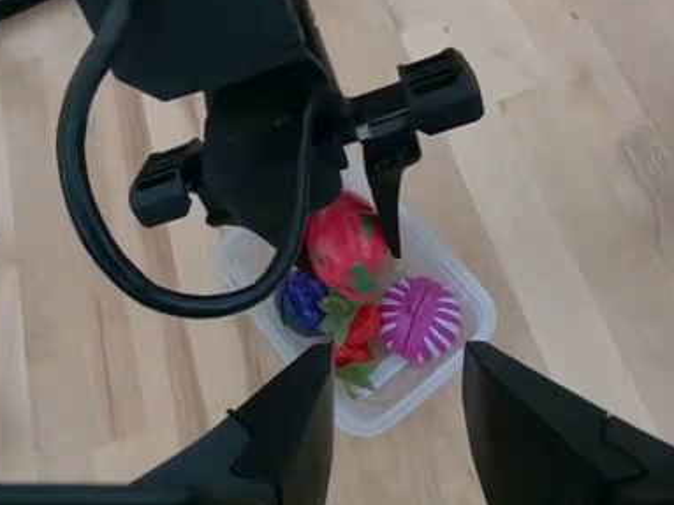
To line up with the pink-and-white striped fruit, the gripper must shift right.
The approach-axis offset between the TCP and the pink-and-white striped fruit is 9.1 inches.
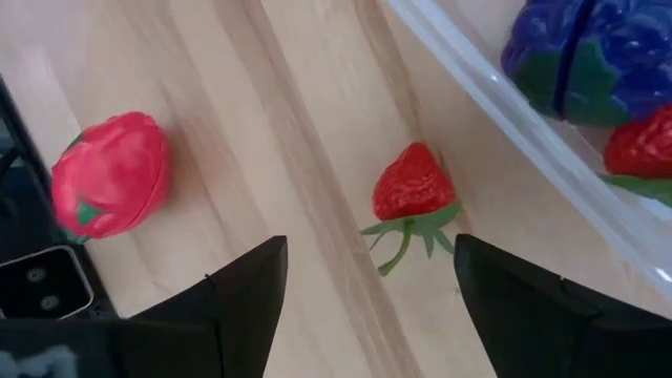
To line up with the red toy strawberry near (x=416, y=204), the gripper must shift right.
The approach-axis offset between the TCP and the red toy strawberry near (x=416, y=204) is 0.6 inches.
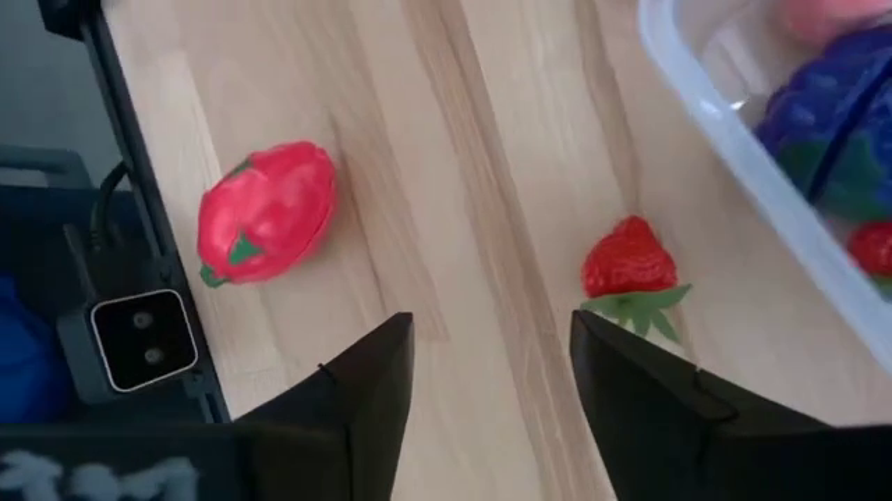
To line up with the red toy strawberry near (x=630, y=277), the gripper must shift right.
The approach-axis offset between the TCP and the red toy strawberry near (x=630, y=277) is 1.5 inches.
